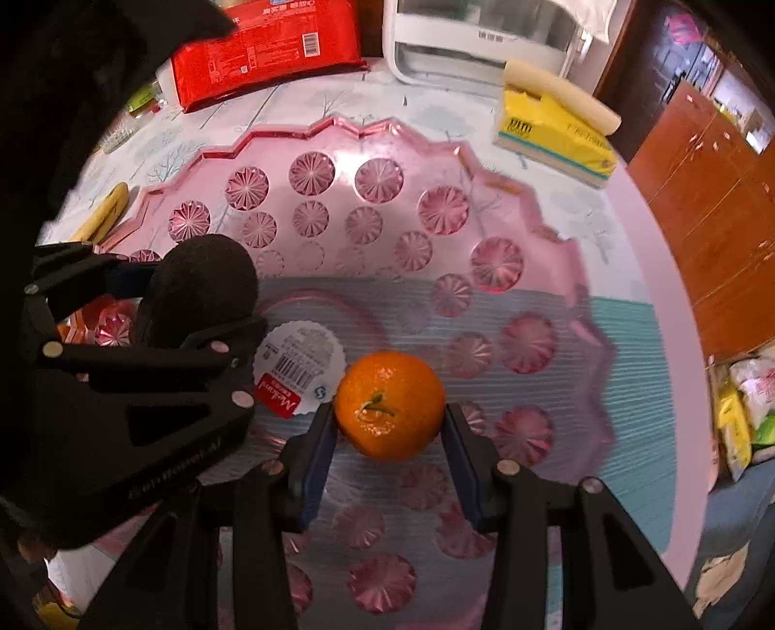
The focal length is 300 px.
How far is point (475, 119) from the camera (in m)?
0.273
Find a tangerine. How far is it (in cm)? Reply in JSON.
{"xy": [388, 403], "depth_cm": 10.7}
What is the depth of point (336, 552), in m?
0.101
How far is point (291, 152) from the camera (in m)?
0.153
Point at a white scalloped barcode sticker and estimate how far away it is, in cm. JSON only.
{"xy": [300, 359], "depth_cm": 15.9}
